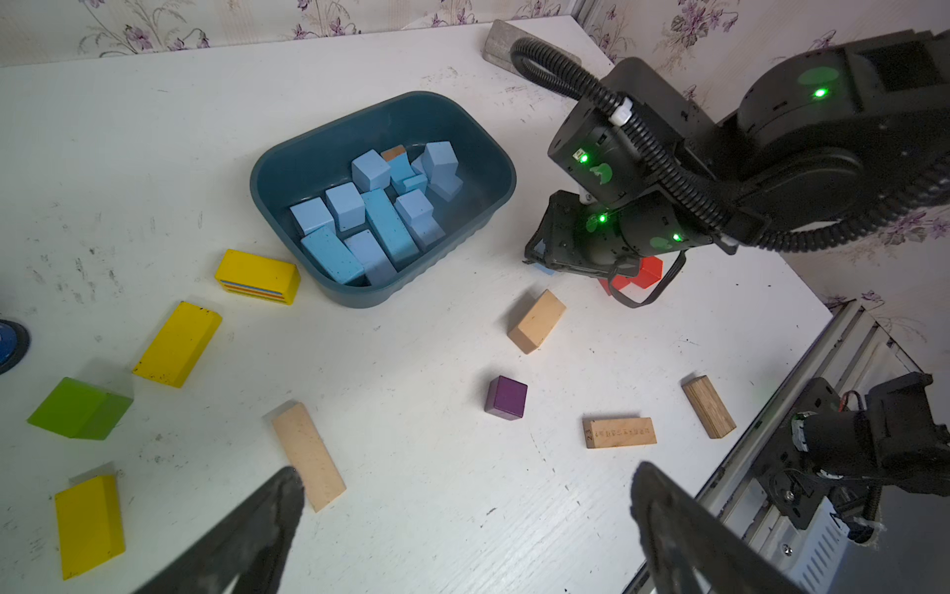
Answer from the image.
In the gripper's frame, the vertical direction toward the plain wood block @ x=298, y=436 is down.
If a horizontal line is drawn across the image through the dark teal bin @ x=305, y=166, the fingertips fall below it.
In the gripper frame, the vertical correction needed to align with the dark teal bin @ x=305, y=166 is 4.2 cm up.
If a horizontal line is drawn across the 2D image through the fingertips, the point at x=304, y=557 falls below it.
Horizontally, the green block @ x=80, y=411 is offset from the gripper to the left.
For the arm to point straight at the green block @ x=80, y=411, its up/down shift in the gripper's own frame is 8.0 cm down.
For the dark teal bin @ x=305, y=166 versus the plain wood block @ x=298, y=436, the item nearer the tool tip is the plain wood block.
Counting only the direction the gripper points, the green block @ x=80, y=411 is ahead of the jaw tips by 10.3 cm.
